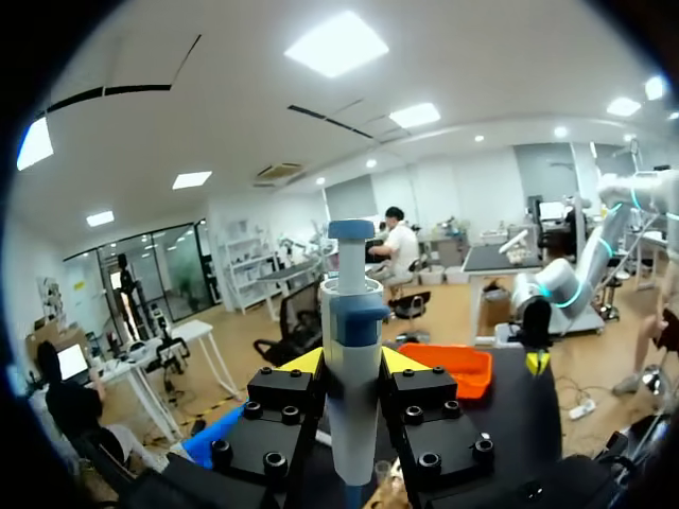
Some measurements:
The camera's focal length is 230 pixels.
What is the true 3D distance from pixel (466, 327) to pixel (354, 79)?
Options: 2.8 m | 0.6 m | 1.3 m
2.8 m

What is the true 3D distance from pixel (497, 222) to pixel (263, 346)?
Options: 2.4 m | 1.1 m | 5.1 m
5.1 m

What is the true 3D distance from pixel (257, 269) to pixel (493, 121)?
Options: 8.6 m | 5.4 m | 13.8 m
5.4 m

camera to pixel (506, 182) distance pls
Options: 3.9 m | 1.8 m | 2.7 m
3.9 m

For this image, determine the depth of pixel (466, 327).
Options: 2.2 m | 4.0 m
2.2 m

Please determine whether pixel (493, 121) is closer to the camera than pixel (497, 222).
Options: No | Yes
Yes

